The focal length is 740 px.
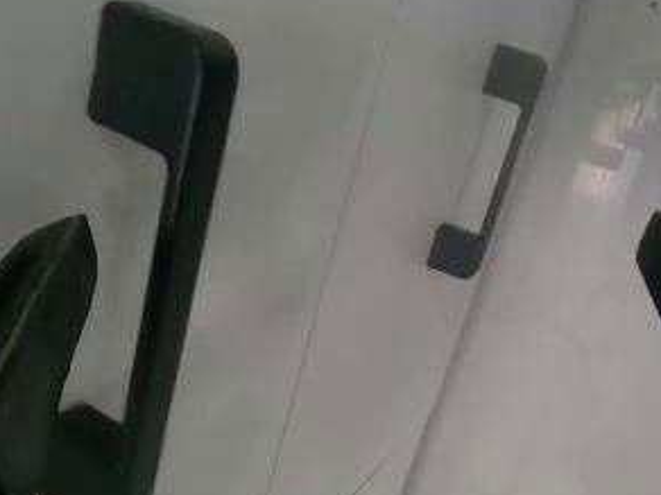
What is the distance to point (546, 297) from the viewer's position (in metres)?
0.479

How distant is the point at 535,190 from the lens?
471 mm

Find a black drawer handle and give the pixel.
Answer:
(177,272)

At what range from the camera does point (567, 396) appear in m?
0.484

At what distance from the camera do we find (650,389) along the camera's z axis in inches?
18.04
